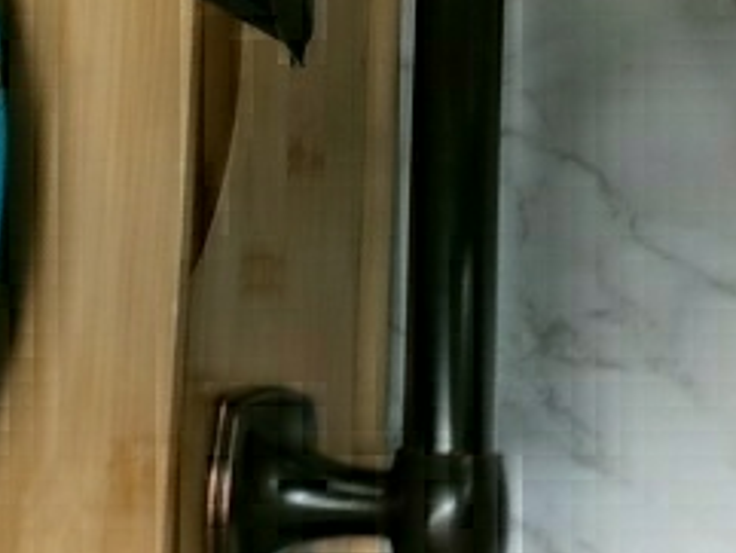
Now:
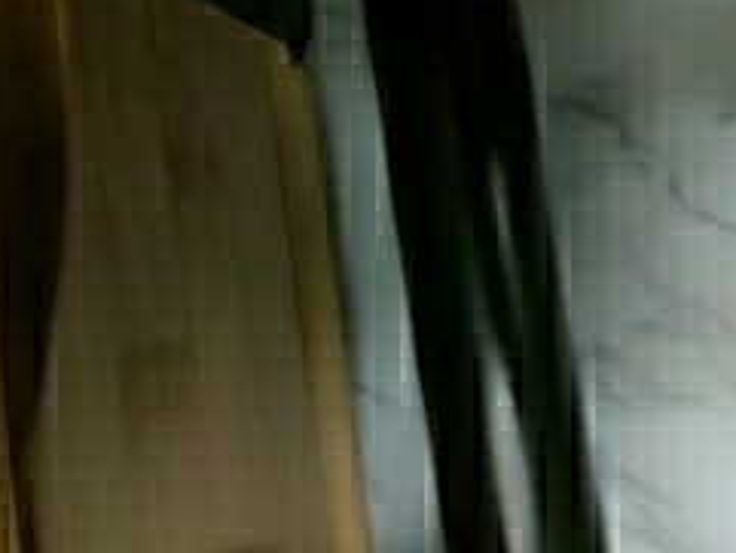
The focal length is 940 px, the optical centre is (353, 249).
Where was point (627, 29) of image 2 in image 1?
[620, 110]
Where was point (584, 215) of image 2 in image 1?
[570, 233]
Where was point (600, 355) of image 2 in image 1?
[561, 328]
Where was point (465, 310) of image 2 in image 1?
[443, 251]
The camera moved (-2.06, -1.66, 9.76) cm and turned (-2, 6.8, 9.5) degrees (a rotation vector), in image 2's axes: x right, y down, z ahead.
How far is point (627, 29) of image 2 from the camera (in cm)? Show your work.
In image 1: (620, 110)
Lens distortion: small
Corrected for the turn = (620, 110) rotated by (2, -6.8, -9.5) degrees = (476, 48)
Shift in x = 476 − 627 = -151 px
Pixels from centre = 476 − 353 = 123 px
Depth = (focal length × move right − pixels from centre × move ahead) / shift = (940 × (-2.06) − 123 × 9.76) / (-151) = (-1936.4 − 1200.48) / (-151) = -3136.88 / (-151) = 20.8 cm
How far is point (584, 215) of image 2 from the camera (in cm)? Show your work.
In image 1: (570, 233)
Lens distortion: small
Corrected for the turn = (570, 233) rotated by (2, -6.8, -9.5) degrees = (448, 175)
Shift in x = 448 − 584 = -136 px
Pixels from centre = 448 − 353 = 95 px
Depth = (focal length × move right − pixels from centre × move ahead) / shift = (940 × (-2.06) − 95 × 9.76) / (-136) = (-1936.4 − 927.2) / (-136) = -2863.6 / (-136) = 21.1 cm
